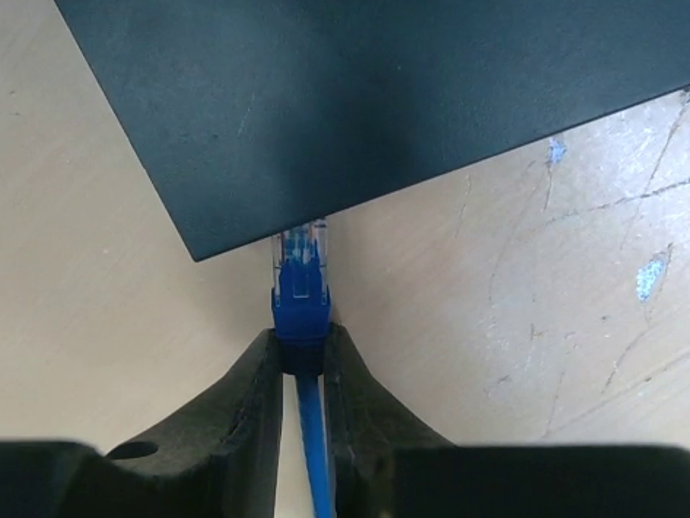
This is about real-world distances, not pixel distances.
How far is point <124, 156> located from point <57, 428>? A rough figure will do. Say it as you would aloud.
ten centimetres
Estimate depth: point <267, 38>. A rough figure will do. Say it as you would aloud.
nine centimetres
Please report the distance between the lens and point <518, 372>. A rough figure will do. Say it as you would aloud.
fifteen centimetres
